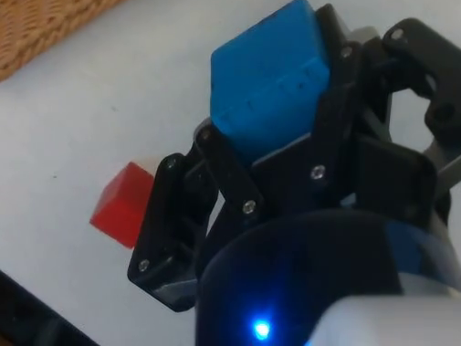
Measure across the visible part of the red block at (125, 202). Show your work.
Real size ≈ 6.8 cm
Opposite edges: (111, 236), (140, 168)
Size in pixels = √((140 − 111)² + (236 − 168)²) = 74 px
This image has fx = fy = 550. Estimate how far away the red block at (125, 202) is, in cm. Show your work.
Depth = focal length × real size / size in pixels = 550 × 6.8 / 74 = 50.5 cm
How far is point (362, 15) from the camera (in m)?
0.399
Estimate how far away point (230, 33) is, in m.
0.424
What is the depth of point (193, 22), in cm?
42.4
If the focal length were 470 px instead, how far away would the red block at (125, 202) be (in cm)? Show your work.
Depth = focal length × real size / size in pixels = 470 × 6.8 / 74 = 43.2 cm
